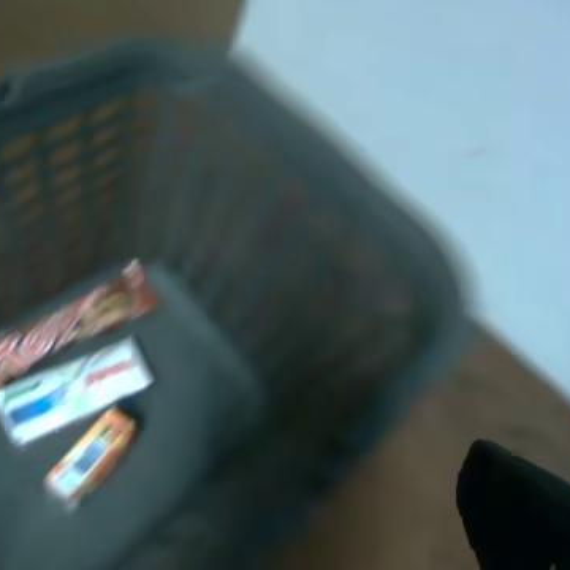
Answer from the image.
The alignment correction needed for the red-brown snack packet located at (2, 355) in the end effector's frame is 18.5 cm to the left and 18.4 cm down.
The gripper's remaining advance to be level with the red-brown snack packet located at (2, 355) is 30.9 cm.
